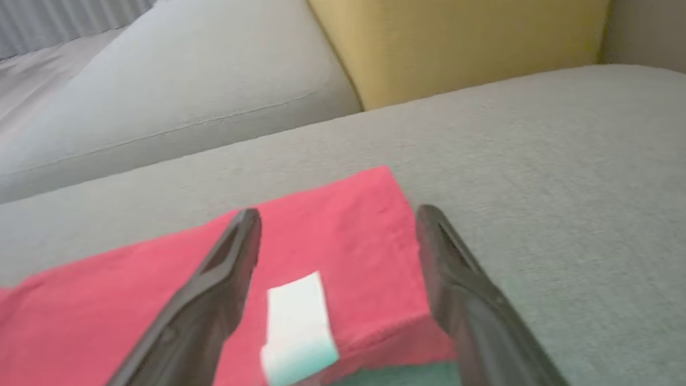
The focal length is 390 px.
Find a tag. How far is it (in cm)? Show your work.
Pixel: (299, 322)
Endpoints: (266, 339), (329, 324)
Span in the image = sqrt((329 - 266)^2 + (339 - 324)^2) = 65 px
Physical span: about 2.6 cm
Depth = focal length * physical span / span in the image = 390 * 2.6 / 65 = 15.6 cm
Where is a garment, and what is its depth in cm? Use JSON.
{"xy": [28, 345], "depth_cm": 17.7}
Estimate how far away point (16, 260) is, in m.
0.273
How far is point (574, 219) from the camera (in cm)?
20.8
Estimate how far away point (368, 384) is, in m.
0.157
